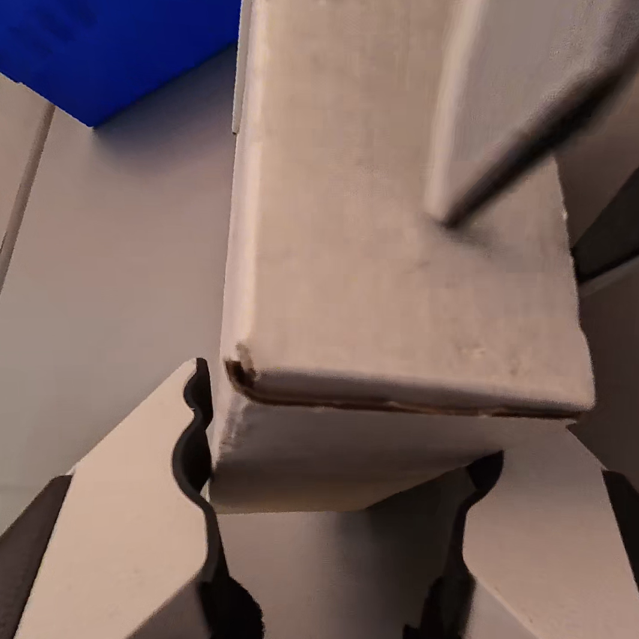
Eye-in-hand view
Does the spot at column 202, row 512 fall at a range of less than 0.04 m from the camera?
no
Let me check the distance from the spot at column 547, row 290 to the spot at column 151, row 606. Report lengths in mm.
My estimate is 72 mm.
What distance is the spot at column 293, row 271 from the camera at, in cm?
About 6.3 cm from the camera.
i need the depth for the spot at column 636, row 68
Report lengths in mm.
171 mm from the camera.
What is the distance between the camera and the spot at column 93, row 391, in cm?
27.3 cm.
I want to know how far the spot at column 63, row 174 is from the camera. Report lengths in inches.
Roughly 16.4 in from the viewpoint.
